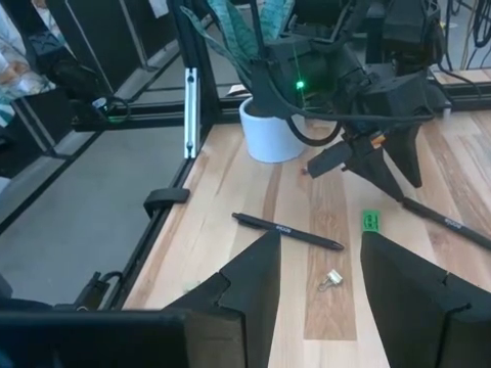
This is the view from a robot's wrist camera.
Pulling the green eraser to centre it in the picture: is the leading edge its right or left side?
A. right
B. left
B. left
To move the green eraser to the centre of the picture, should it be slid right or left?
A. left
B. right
A. left
